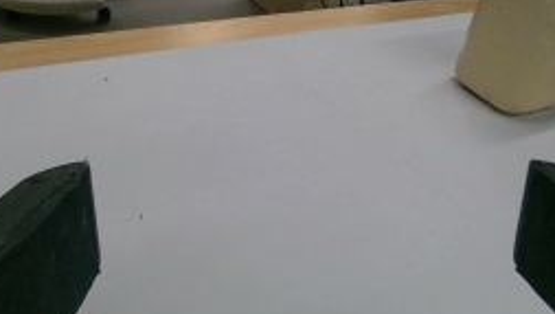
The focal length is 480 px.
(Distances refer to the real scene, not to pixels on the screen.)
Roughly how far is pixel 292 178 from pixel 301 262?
7.0 cm

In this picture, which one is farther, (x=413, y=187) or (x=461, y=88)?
(x=461, y=88)

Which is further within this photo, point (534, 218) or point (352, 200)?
point (352, 200)

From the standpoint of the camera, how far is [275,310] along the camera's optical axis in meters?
0.236

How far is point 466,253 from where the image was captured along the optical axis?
0.927 feet

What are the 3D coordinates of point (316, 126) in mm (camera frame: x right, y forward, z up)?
(30, 369, 24)

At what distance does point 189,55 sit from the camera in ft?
1.424

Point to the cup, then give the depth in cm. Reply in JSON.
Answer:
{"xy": [536, 31], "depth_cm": 36.9}

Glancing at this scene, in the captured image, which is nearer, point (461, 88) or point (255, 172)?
point (255, 172)

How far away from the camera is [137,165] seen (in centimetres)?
30.9

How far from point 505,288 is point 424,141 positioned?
5.30 inches

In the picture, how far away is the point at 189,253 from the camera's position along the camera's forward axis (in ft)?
0.844

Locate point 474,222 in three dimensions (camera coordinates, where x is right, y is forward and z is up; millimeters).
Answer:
(123, 304, -41)

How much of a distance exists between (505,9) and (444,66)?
0.100 m

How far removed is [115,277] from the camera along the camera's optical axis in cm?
23.9

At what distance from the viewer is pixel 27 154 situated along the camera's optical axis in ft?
0.994

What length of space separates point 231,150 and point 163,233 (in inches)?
3.48

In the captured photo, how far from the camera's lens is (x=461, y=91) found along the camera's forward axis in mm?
441
